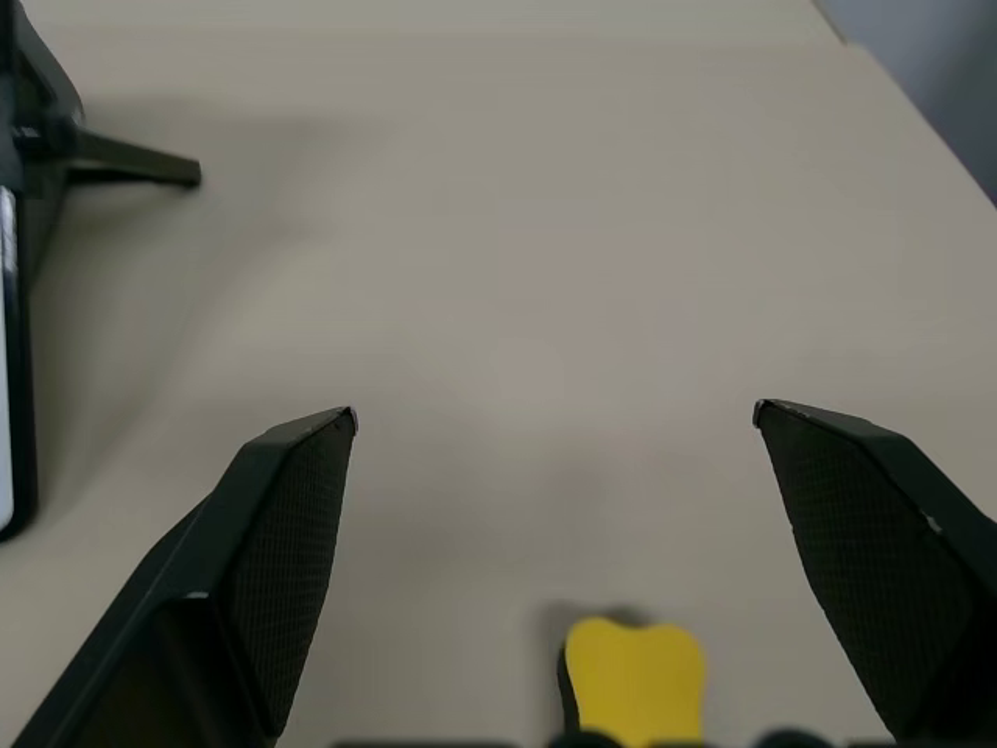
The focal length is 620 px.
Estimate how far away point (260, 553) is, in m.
0.066
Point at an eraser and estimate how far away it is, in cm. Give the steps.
Pixel: (634, 686)
Edge pixels: (569, 682), (704, 682)
Span in the image = 704 - 569 = 135 px
True span ≈ 3.5 cm
Distance = focal length × true span / span in the image = 620 × 3.5 / 135 = 16.1 cm
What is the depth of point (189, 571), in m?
0.060
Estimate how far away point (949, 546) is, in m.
0.061
